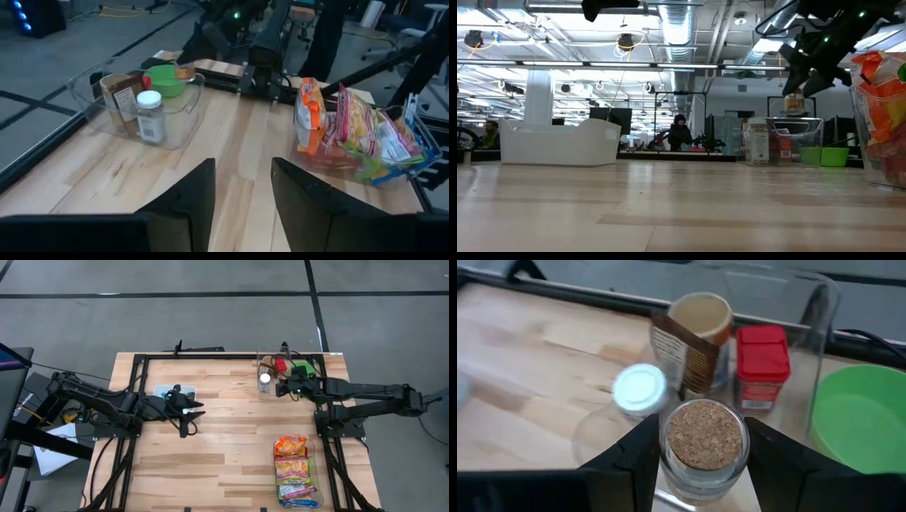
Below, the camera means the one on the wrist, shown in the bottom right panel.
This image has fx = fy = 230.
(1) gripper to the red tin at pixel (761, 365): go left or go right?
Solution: right
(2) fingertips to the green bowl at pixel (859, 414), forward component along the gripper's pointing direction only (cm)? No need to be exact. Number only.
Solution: 14
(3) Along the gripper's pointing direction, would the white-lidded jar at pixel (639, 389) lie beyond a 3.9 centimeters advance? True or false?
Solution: True.
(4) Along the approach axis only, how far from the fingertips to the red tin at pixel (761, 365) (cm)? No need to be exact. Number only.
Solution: 11
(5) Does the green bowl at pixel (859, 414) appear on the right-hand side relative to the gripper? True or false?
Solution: True.
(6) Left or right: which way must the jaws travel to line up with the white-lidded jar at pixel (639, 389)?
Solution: left
